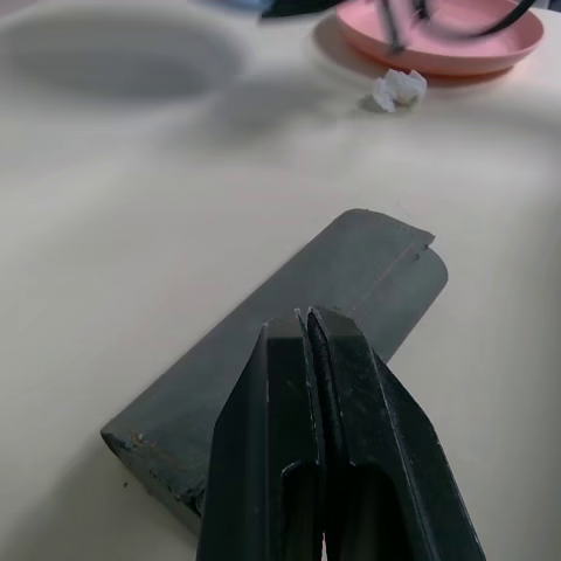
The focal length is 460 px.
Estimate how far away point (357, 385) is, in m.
0.067
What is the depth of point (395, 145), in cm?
31.8
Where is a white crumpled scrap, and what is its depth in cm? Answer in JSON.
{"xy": [399, 88], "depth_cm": 34.4}
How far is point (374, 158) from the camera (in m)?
0.306
